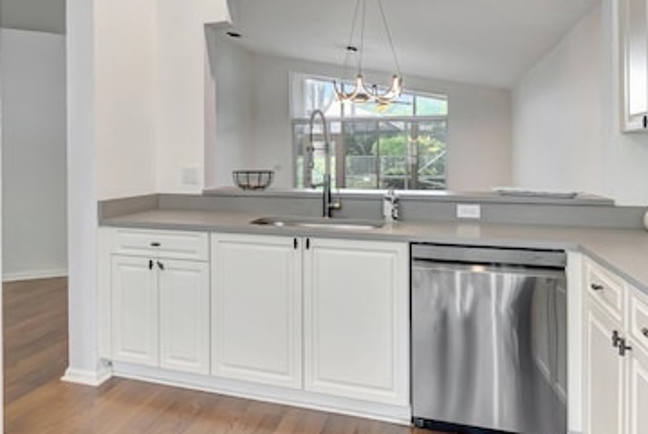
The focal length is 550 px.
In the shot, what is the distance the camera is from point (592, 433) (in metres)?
2.35

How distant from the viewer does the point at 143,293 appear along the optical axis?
292cm

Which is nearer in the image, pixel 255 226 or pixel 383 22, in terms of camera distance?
pixel 255 226

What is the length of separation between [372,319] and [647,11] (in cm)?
178

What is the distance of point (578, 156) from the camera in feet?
16.2

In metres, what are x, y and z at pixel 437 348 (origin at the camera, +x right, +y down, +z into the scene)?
(0.49, 0.57, 2.56)

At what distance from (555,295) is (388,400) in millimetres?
875

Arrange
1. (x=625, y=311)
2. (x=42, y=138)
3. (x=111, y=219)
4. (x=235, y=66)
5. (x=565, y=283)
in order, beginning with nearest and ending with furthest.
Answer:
(x=625, y=311) < (x=565, y=283) < (x=111, y=219) < (x=42, y=138) < (x=235, y=66)

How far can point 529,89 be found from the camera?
7.61 meters

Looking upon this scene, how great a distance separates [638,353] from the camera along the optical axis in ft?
5.86

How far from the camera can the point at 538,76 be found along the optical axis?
6883 mm

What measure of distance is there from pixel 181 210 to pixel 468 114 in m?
7.07

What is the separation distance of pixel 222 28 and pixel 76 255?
1690 millimetres

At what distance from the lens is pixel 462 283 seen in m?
2.48

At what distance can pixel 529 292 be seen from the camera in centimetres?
243

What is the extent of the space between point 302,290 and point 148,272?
2.80 ft

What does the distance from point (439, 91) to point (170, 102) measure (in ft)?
22.4

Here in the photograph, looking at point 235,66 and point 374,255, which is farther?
point 235,66

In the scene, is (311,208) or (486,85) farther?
(486,85)

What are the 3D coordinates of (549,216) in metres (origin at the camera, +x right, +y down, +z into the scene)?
(1.16, -0.02, 3.02)

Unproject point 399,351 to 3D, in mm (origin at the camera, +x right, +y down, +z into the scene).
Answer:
(331, 605, 2630)

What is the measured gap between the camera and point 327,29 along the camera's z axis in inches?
262

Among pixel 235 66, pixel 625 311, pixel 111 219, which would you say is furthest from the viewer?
pixel 235 66
